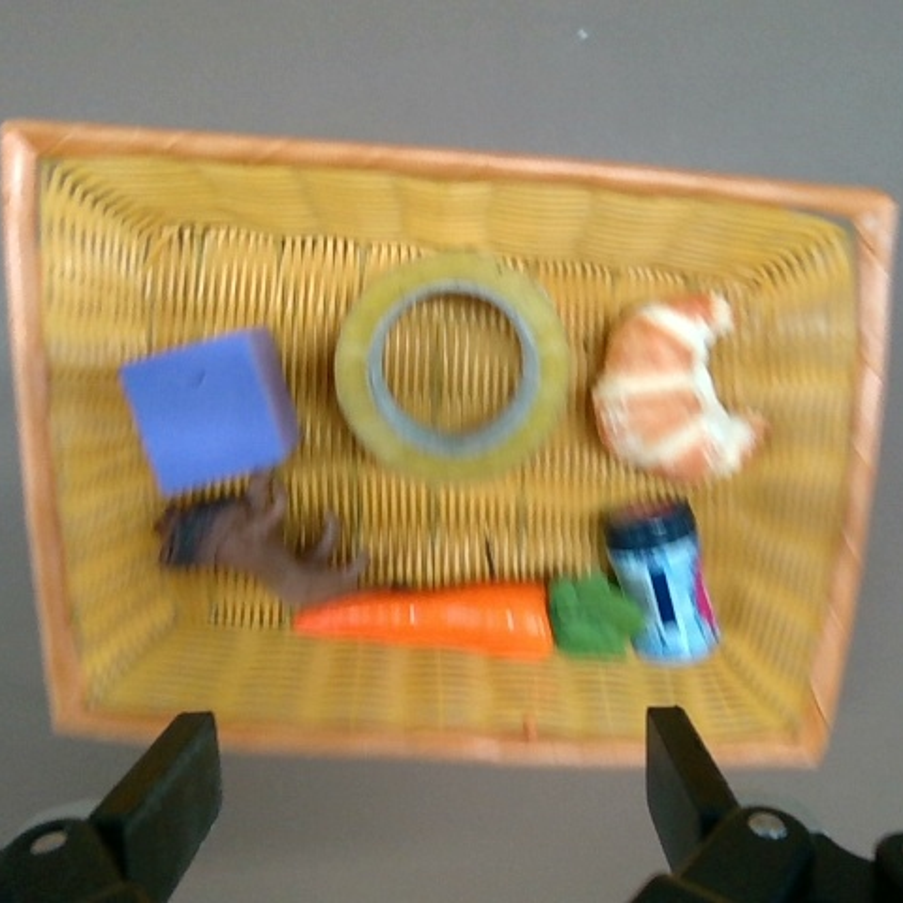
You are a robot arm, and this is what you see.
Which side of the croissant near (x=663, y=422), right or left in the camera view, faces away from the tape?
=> right
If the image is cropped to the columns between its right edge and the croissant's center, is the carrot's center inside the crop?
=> no
